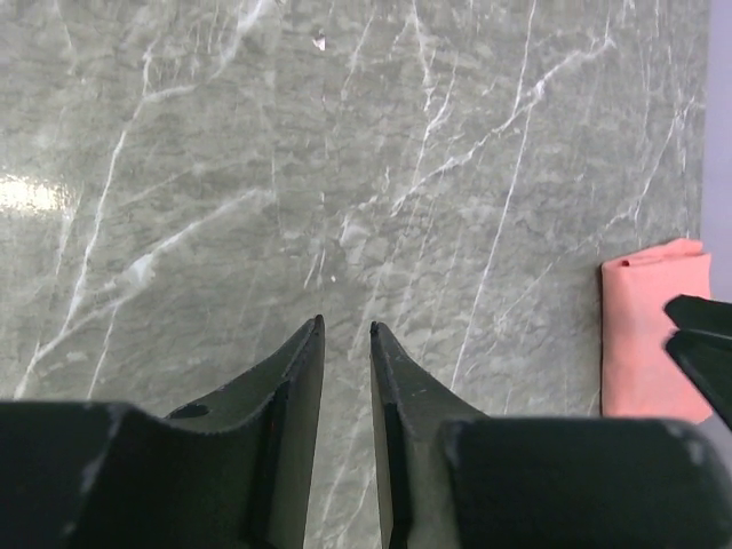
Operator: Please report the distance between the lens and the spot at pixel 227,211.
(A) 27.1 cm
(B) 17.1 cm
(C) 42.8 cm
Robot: (A)
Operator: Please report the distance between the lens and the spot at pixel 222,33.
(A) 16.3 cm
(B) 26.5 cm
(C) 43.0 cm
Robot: (B)
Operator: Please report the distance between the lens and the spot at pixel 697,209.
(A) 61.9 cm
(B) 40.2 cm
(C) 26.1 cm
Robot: (A)
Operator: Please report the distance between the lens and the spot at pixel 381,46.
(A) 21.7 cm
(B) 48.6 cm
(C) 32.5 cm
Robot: (C)
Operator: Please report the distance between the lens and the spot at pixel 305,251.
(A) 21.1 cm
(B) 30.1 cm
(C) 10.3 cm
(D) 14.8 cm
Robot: (B)
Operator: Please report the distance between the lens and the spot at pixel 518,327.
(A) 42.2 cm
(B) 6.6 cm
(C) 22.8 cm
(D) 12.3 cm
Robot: (A)
